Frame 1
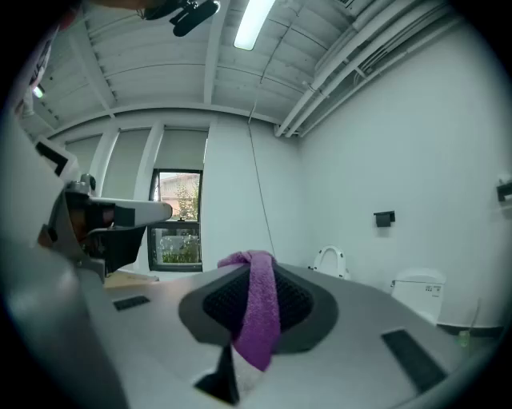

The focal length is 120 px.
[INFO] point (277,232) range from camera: 162 cm
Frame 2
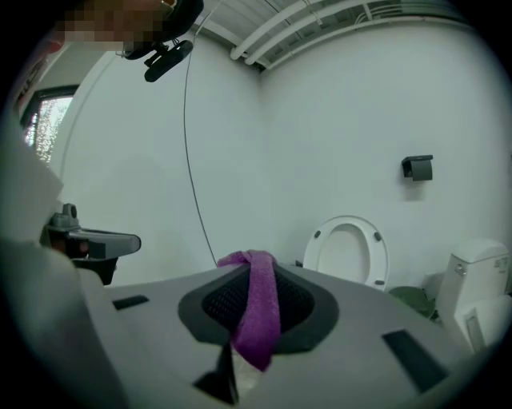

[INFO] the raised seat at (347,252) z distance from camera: 45 cm
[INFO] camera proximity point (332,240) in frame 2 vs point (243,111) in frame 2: Point (332,240) in frame 2
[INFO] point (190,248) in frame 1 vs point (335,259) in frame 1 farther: Point (190,248) in frame 1
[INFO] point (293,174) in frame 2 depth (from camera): 98 cm
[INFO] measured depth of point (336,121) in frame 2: 70 cm
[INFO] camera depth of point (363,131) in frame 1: 97 cm
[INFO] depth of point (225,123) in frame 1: 167 cm
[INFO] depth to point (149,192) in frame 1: 135 cm
